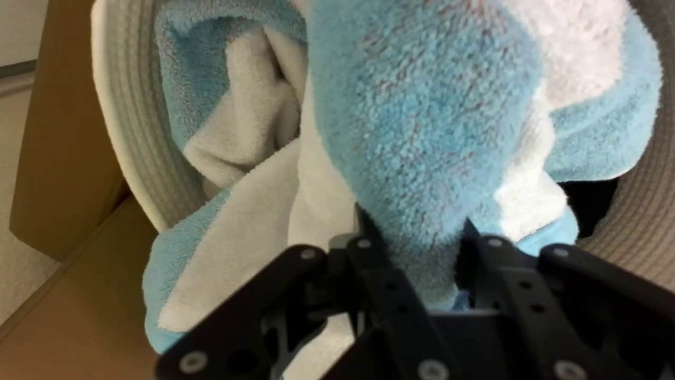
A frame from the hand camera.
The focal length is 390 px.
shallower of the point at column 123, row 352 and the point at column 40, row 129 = the point at column 123, row 352
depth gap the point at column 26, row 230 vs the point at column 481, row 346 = 337 millimetres
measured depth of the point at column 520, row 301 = 92 millimetres
